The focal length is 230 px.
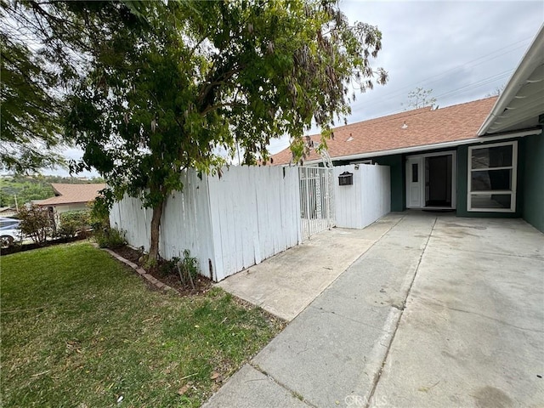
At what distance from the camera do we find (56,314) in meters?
3.12

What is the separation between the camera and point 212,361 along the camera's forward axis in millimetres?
2053

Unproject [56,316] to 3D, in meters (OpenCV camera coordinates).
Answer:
(-2.85, 1.49, 3.05)

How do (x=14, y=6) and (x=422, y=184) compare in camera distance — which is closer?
(x=14, y=6)

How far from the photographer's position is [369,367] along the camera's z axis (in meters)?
1.89

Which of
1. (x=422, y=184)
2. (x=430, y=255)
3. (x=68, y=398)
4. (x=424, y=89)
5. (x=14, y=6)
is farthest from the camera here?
(x=424, y=89)

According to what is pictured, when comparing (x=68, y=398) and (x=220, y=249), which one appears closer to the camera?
(x=68, y=398)

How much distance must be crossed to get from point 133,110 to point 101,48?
116cm

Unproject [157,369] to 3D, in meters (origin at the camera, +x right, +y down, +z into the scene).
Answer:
(-0.99, 1.43, 2.00)

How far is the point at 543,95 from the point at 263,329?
229 inches

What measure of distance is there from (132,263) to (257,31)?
5010 millimetres

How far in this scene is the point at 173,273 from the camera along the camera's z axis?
416 centimetres

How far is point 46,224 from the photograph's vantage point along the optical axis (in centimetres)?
830

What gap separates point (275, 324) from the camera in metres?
2.55

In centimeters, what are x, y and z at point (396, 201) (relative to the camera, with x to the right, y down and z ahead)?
(533, -9, 990)

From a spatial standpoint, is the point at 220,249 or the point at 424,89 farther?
the point at 424,89

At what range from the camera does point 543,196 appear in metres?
5.33

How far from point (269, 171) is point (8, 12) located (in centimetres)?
398

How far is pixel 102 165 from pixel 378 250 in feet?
17.0

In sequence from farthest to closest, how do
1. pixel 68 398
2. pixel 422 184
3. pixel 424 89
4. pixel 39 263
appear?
pixel 424 89, pixel 422 184, pixel 39 263, pixel 68 398

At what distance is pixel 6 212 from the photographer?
89.4 ft

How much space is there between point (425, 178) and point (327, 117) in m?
8.39

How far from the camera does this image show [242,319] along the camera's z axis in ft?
8.81
